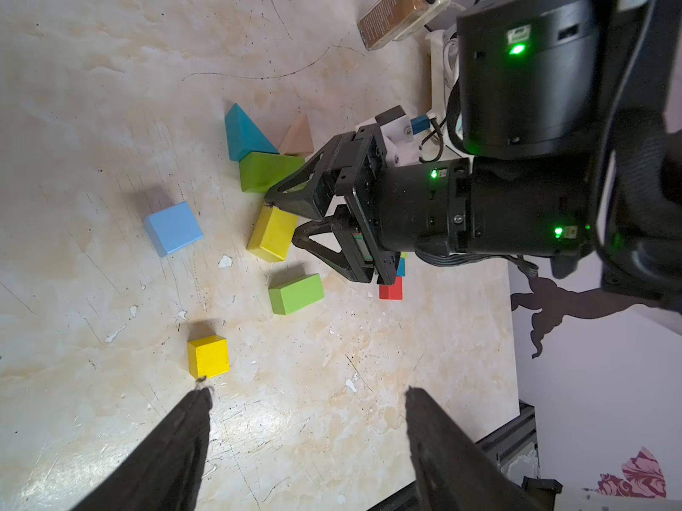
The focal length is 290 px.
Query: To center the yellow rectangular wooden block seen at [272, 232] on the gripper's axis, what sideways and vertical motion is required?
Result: left: 28 mm and down: 22 mm
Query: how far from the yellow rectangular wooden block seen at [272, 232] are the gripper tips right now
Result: 184 mm
